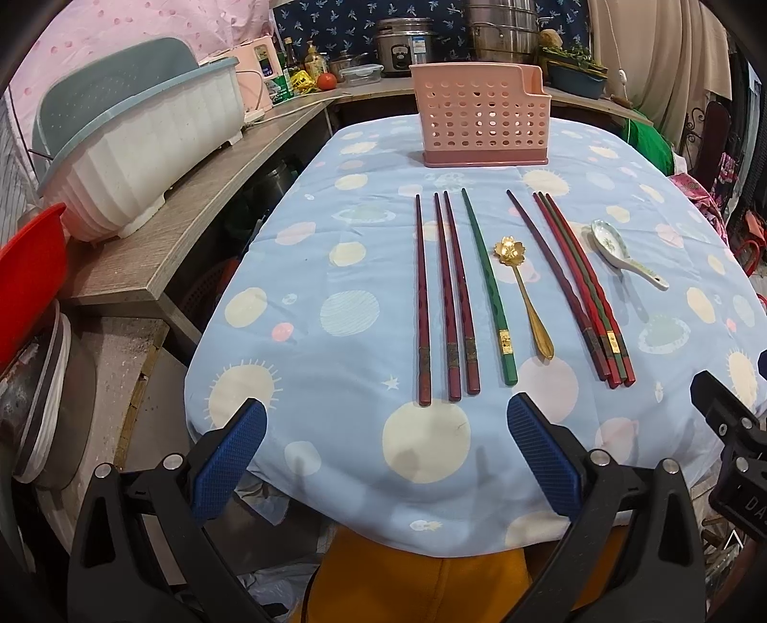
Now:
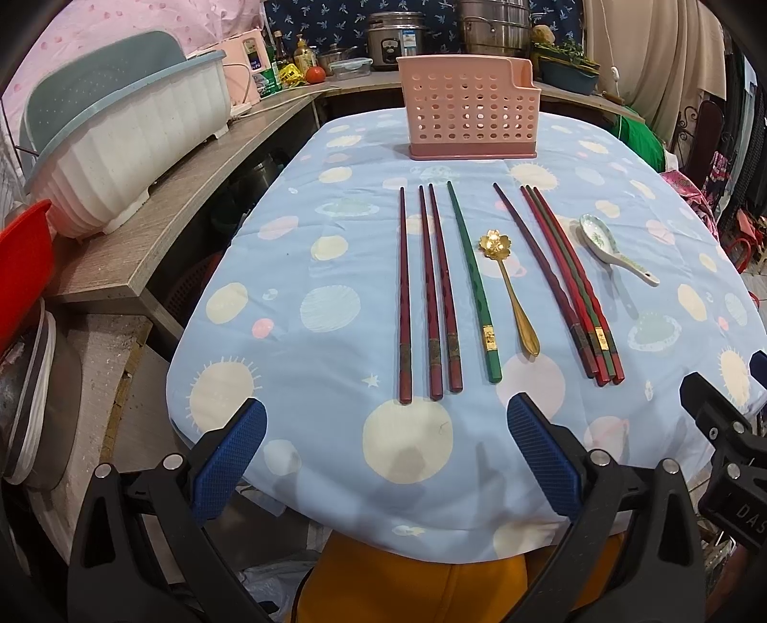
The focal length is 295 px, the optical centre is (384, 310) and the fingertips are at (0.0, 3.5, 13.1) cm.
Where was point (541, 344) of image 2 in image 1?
[555, 348]
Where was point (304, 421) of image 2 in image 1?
[324, 423]
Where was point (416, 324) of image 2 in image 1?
[434, 328]
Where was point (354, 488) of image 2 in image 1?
[372, 487]
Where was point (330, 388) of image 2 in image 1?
[349, 391]
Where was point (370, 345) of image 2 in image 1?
[389, 348]
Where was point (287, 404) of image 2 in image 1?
[306, 406]
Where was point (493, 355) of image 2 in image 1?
[509, 359]
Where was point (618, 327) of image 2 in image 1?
[629, 330]
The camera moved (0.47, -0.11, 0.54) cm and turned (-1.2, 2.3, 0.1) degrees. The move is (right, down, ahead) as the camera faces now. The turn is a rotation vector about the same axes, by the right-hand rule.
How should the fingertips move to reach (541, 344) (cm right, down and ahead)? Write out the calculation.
Same point in image 1: (555, 348)
Lens distortion: too large to triangulate
Depth by eye ≈ 17.8 cm
Right of the camera ≈ 10.6 cm
Down from the camera ≈ 2.3 cm
Offset = (right, down, depth) - fingertips = (10.6, 2.3, 17.8) - (0.0, 3.5, 13.1) = (10.6, -1.2, 4.7) cm
Between the fingers? no
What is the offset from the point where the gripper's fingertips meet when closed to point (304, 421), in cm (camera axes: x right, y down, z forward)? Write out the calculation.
Same point in image 1: (324, 423)
Lens distortion: small
Without the rotation = (324, 423) rotated by (1.2, -2.3, -0.1) degrees = (312, 417)
Shift in x = 312 - 304 = 8 px, too small to triangulate
Depth by eye ≈ 16.9 cm
Right of the camera ≈ -4.9 cm
Down from the camera ≈ 6.9 cm
Offset = (right, down, depth) - fingertips = (-4.9, 6.9, 16.9) - (0.0, 3.5, 13.1) = (-4.9, 3.4, 3.8) cm
Between the fingers? no
